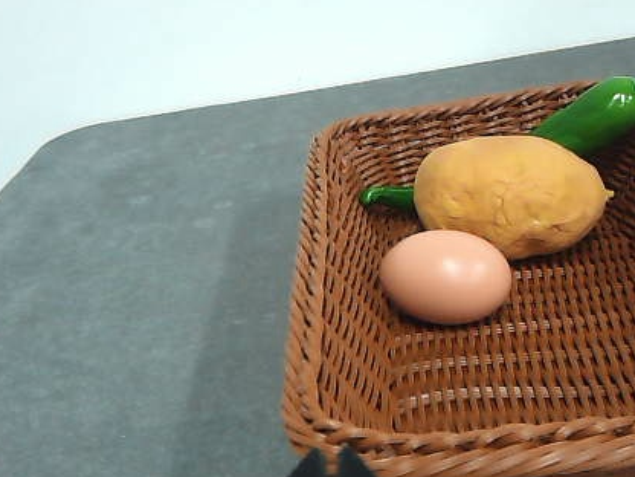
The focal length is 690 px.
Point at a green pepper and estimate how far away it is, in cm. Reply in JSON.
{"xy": [603, 115], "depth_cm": 36.7}
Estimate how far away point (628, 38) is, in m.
0.70
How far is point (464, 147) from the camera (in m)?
0.35
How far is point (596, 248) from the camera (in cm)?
36.4
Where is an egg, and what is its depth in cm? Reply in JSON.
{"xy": [446, 275], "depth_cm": 30.4}
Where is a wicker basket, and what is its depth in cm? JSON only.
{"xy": [550, 470], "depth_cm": 19.2}
